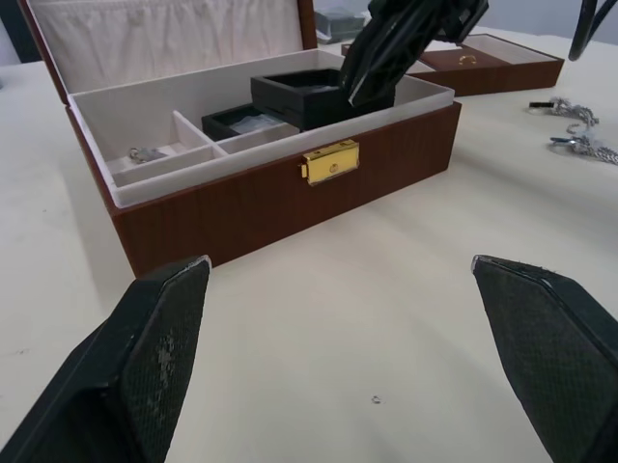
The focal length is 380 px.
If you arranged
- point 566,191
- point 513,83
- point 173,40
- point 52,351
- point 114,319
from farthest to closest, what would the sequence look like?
point 513,83, point 173,40, point 566,191, point 52,351, point 114,319

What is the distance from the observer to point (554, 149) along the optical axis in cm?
30.0

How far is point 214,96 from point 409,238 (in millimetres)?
210

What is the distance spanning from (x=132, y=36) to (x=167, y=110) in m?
0.06

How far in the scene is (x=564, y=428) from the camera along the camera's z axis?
6.7 centimetres

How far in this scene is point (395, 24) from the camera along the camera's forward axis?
0.655 ft

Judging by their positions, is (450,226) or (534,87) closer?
(450,226)

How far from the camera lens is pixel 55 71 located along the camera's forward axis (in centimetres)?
27.0

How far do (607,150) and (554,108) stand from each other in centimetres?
9.2

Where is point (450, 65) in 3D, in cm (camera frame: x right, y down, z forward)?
(15.2, -17.8, 40.4)

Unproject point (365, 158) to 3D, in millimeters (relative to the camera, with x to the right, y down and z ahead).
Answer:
(34, -43, 227)

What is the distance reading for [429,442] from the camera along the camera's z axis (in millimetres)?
129

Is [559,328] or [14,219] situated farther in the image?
[14,219]

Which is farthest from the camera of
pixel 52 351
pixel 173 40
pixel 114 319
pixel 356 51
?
pixel 173 40

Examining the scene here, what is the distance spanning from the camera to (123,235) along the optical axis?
166 mm

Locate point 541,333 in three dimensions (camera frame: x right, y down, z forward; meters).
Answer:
(0.045, 0.020, 0.073)

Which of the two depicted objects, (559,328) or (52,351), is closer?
(559,328)

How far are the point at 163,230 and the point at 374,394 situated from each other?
0.12m

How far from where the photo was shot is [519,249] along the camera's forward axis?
0.21 meters

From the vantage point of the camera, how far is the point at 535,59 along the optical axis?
0.44m

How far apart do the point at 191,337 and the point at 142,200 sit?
3.96 inches

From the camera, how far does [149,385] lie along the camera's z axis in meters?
0.06

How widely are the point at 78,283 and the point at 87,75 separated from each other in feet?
0.58
